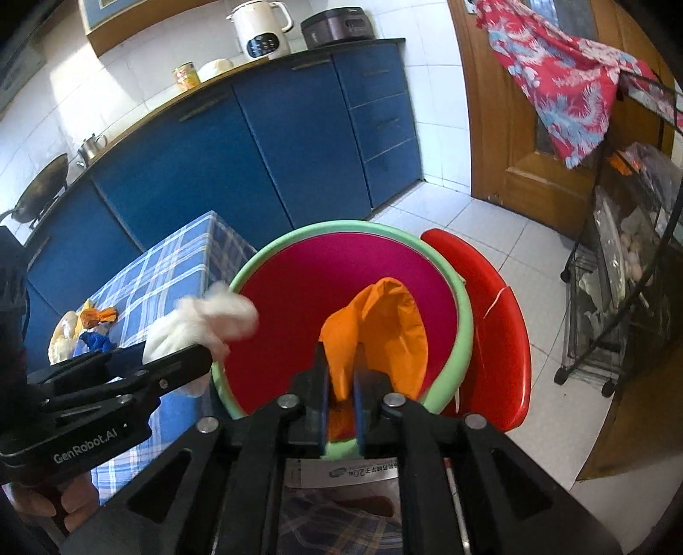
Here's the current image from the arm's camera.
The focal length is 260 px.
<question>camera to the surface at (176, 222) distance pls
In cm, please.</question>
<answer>The z-distance from the camera to the surface at (176, 222) is 64.3 centimetres.</answer>
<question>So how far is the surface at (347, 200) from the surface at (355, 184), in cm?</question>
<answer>Measured in 3D, the distance from the surface at (347, 200) to the surface at (355, 184) is 7.6 centimetres.</answer>
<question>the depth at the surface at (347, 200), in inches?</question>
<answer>Measured from the camera, the surface at (347, 200) is 41.0 inches away.</answer>
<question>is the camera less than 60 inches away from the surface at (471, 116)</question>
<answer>Yes.</answer>
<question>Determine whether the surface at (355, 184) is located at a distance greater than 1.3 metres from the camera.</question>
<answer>No.</answer>
